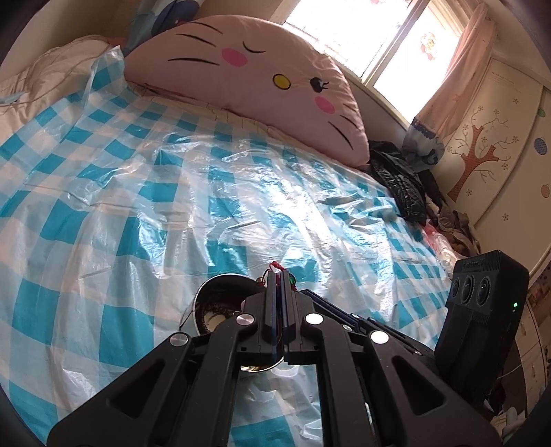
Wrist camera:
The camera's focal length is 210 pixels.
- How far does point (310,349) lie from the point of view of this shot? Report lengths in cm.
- roughly 6.7 centimeters
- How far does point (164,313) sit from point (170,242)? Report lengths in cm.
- roughly 8.5 centimeters
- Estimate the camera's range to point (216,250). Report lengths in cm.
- roughly 25.8 centimeters
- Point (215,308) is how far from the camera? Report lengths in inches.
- roughly 7.9 inches
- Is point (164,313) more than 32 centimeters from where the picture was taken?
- no
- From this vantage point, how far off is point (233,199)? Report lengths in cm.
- roughly 36.2 centimeters
